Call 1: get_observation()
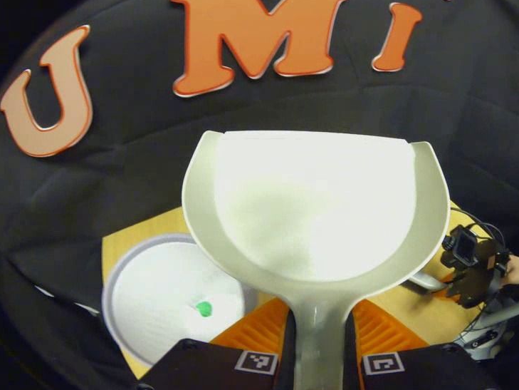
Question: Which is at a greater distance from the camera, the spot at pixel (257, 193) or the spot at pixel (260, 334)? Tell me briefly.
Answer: I'd go with the spot at pixel (257, 193).

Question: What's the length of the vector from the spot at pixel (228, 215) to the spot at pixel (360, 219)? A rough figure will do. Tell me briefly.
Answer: I get 0.10m.

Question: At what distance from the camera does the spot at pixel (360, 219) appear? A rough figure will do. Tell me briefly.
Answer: The depth is 0.15m.

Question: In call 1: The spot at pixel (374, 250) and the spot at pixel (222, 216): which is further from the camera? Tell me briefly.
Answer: The spot at pixel (222, 216), by depth.

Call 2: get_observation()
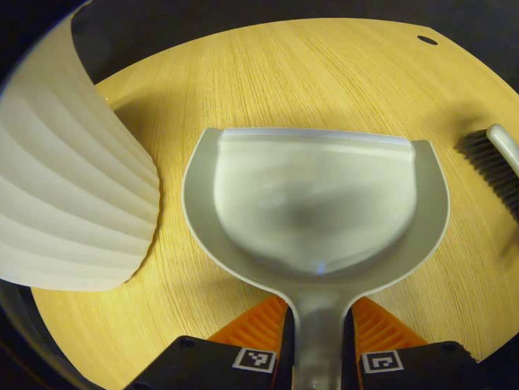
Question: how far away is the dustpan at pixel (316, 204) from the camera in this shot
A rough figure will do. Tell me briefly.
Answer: 0.16m, roughly.

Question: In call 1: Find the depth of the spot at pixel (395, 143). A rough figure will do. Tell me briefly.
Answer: I'd say 0.16m.

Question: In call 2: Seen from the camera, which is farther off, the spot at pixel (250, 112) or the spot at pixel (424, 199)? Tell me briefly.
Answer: Probably the spot at pixel (250, 112).

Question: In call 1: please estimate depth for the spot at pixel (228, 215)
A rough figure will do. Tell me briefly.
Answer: Maybe 0.17m.

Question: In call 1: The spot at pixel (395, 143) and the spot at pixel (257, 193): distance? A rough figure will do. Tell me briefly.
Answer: Just about 0.12m.

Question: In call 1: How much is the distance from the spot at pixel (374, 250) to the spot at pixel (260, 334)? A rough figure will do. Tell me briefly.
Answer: Best guess: 0.10m.

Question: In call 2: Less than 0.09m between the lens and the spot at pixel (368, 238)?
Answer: no

